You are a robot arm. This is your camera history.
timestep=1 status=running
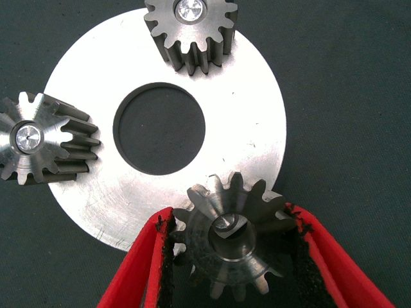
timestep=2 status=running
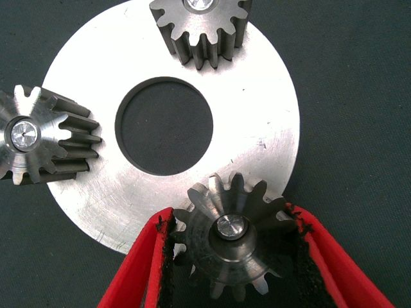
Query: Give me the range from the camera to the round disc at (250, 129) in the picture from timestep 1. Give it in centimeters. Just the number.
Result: 13.9
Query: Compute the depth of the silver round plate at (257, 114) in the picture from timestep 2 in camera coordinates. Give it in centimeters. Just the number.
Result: 12.9
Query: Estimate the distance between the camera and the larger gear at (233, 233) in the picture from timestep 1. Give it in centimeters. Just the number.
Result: 8.8
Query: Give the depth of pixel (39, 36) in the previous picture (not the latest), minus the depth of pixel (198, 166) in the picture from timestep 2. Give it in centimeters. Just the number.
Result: 2.2
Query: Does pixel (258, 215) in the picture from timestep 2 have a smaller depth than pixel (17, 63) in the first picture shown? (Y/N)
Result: Y
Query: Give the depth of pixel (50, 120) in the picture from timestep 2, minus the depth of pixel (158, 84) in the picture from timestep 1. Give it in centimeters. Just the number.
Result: -3.8
